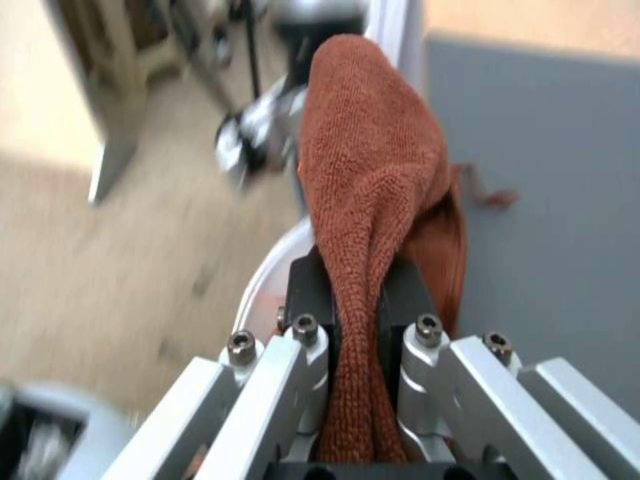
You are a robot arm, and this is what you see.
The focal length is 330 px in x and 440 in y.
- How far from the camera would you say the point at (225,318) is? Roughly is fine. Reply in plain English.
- 1033mm.
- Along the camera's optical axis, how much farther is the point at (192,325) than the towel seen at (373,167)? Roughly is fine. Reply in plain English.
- About 901mm further away.
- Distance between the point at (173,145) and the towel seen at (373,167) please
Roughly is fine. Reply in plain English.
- They're about 1580mm apart.
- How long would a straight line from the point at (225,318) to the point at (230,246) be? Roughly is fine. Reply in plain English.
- approx 234mm
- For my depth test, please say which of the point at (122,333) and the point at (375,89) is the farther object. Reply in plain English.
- The point at (122,333), by depth.
